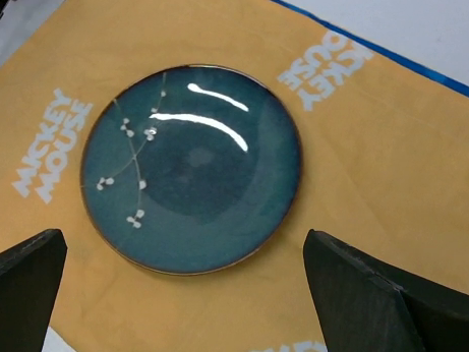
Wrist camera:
(1) Is the plate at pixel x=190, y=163 beyond where the jaws end up after a 27 centimeters advance along their pointing direction?
Solution: no
